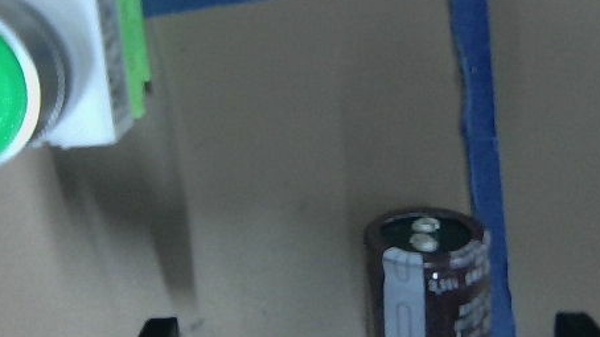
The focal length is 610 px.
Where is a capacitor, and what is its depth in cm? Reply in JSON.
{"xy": [426, 253], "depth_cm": 13.9}
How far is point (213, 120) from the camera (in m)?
0.155
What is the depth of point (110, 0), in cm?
12.1
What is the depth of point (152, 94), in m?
0.153
